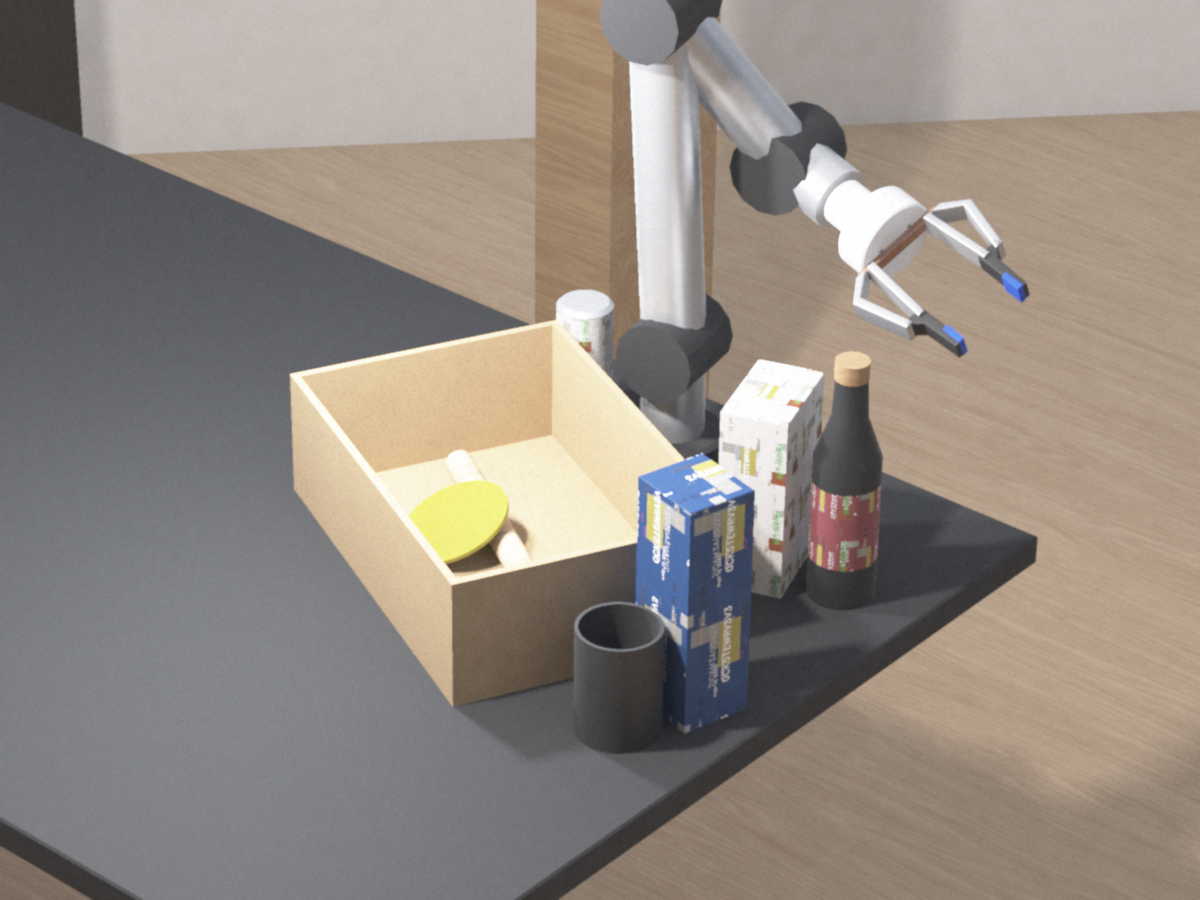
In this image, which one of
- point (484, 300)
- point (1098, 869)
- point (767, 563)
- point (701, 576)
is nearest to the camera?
point (701, 576)

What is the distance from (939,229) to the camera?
3.21 m

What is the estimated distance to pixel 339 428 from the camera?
126.46 inches

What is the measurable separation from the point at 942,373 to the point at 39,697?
239.9cm

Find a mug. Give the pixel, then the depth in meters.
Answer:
(618, 677), 2.964 meters

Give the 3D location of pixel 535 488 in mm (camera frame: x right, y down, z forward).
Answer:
(-59, 35, 3355)

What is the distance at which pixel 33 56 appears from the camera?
4806mm

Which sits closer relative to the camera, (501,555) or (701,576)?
(701,576)

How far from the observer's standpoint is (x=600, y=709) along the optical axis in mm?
2983

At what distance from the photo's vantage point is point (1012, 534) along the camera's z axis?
330.2 centimetres

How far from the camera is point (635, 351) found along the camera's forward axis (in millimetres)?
3318

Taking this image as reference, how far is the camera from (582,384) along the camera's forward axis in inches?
131.53

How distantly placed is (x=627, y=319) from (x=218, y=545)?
4.753ft

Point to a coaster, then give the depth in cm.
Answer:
(461, 518), 325.6 cm

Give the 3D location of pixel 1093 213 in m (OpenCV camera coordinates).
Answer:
(0.761, -0.365, 5.683)

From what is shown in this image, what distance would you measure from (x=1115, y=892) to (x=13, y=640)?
1.56m

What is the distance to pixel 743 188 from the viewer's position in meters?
3.30

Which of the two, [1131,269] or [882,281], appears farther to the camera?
[1131,269]

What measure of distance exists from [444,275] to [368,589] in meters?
2.31
